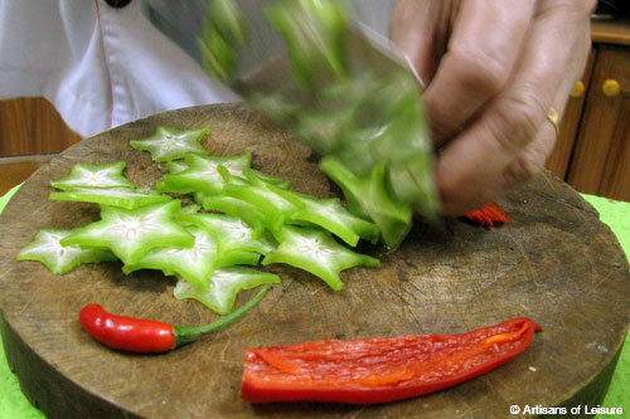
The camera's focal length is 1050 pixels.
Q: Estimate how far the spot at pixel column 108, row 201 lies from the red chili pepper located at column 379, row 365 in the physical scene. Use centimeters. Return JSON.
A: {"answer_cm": 14.8}
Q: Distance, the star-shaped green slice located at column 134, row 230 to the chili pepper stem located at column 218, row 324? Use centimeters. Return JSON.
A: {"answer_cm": 6.5}
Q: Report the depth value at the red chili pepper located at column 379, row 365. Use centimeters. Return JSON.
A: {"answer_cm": 38.4}
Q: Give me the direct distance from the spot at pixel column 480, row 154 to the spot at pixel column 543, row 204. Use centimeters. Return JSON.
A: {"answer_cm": 9.7}
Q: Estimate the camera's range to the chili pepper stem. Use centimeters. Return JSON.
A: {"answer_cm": 40.3}
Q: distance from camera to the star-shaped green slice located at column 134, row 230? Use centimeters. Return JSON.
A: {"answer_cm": 44.1}
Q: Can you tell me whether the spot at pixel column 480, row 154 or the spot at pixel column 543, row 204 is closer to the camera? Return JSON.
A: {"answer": "spot at pixel column 480, row 154"}
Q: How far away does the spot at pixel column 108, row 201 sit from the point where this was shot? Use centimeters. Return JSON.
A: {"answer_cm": 45.7}
